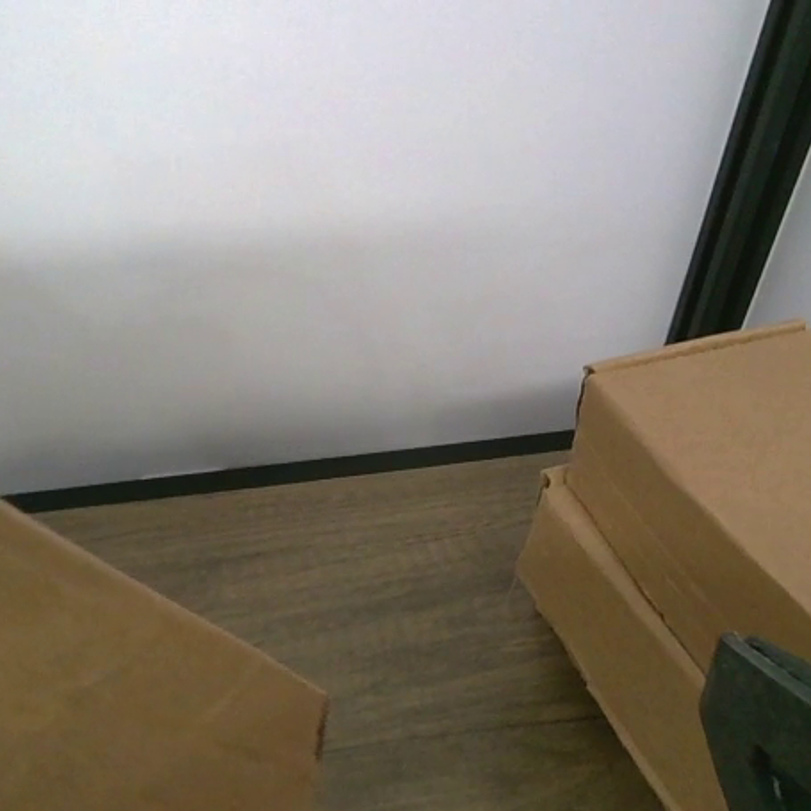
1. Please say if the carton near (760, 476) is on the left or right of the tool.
right
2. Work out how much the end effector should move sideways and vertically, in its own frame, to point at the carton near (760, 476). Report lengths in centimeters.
10.4 right, 2.2 down
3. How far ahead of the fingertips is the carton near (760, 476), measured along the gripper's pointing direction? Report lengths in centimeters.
9.8
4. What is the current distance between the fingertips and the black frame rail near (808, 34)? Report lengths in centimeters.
36.0
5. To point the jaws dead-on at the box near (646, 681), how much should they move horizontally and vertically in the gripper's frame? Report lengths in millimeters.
84 right, 96 down
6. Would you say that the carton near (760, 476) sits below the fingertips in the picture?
no
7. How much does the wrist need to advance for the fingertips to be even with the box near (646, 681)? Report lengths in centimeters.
9.6
